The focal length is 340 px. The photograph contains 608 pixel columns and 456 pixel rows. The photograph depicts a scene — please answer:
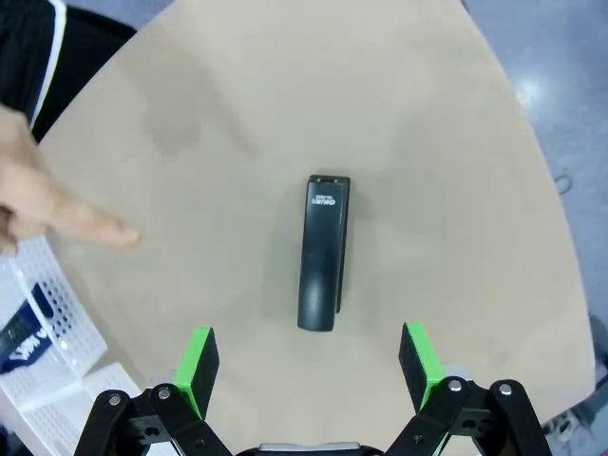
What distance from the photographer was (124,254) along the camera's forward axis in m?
0.329

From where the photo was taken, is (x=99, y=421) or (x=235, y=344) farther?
(x=235, y=344)

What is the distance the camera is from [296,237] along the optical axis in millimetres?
292

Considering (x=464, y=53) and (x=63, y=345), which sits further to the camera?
(x=63, y=345)

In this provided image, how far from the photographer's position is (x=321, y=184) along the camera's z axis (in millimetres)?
244

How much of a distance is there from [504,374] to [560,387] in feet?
0.288

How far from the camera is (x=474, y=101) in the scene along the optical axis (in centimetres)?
23.9

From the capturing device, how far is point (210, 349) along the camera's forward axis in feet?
0.416

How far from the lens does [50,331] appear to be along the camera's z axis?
0.960 ft

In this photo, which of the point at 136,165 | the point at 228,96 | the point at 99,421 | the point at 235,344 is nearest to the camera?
the point at 99,421

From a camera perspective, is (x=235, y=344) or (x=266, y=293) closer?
(x=266, y=293)

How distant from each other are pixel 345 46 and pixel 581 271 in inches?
51.70

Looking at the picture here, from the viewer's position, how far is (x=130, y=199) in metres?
0.312

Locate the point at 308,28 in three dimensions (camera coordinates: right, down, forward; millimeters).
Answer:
(3, -168, 246)

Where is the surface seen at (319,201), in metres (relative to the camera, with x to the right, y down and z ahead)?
(0.011, -0.024, 0.244)

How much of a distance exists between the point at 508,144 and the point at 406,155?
9.0 cm

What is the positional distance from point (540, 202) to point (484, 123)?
0.086 meters

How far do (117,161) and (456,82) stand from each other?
318 mm

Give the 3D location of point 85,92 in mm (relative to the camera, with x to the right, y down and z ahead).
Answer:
(-231, -151, 290)

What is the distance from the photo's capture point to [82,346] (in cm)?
33.1

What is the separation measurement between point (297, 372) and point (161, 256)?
0.179 meters

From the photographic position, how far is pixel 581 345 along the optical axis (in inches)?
10.59

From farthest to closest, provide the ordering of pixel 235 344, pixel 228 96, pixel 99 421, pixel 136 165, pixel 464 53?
pixel 235 344 → pixel 136 165 → pixel 228 96 → pixel 464 53 → pixel 99 421
